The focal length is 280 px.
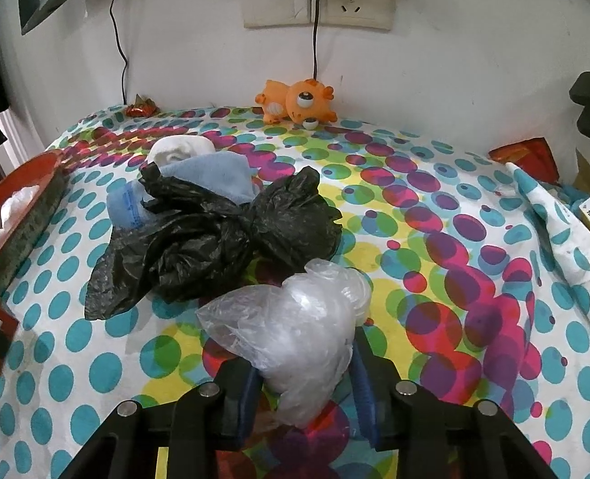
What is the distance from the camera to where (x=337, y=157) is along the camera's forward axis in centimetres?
24.1

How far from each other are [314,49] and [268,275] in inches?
10.19

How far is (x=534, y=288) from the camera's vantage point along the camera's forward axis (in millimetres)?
120

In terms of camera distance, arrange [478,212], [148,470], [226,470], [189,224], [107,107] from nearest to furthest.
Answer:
[148,470] < [226,470] < [189,224] < [478,212] < [107,107]

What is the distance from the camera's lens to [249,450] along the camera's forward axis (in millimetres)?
90

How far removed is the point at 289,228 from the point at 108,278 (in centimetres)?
9.0

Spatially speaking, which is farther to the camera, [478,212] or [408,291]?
[478,212]

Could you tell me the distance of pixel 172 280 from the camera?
11.3 cm

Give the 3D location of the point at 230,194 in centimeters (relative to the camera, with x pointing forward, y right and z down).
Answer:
(15.1, -3.6, -2.5)

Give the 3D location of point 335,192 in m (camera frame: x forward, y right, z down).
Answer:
(0.205, 0.030, -0.036)

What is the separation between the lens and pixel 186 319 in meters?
0.136

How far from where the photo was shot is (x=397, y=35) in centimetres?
21.4

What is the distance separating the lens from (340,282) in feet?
0.370

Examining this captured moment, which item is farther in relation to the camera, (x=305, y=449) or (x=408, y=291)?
(x=408, y=291)

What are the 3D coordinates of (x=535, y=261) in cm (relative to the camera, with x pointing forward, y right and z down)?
(13.3, 15.9, 1.0)

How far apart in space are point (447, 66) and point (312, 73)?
0.494ft

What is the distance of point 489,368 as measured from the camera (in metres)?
0.092

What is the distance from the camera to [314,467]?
8.3 centimetres

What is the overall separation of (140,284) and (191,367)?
46 millimetres

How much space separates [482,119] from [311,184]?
0.762 ft

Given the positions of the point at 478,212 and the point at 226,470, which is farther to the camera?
the point at 478,212

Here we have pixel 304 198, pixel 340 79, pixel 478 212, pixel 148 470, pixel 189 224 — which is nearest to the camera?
pixel 148 470

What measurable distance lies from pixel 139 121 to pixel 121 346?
0.391 metres
